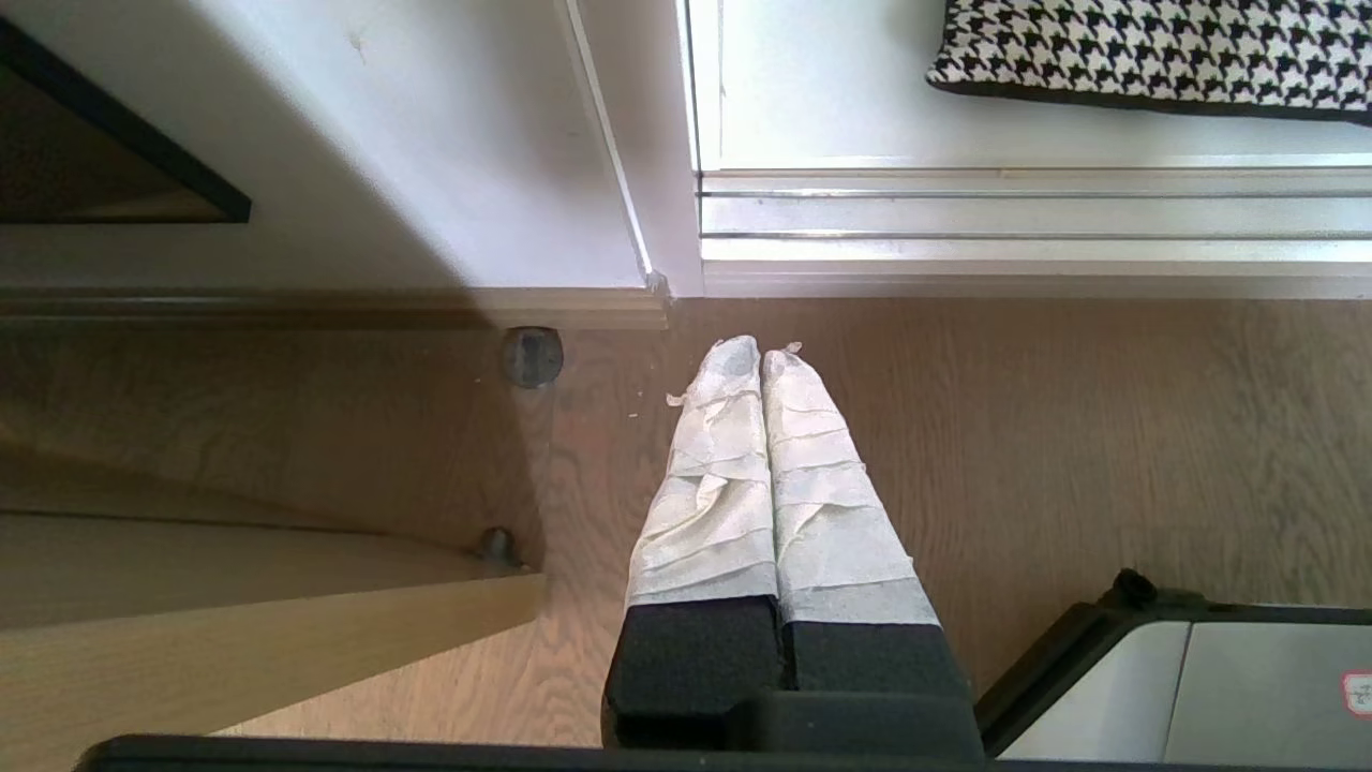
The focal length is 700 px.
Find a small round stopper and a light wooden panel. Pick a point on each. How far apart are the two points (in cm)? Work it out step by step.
Small round stopper: pixel (533, 357), depth ~ 68.2 cm
Light wooden panel: pixel (215, 633), depth ~ 22.3 cm
Difference across the image ~ 11.5 cm
Depth difference = 68.2 - 22.3 = 45.9 cm
Straight-line distance = sqrt(difference across the image**2 + depth difference**2) = sqrt(11.5**2 + 45.9**2) = 47.3 cm
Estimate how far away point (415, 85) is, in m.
0.365
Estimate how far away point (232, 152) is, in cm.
41.9
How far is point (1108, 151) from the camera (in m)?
0.634
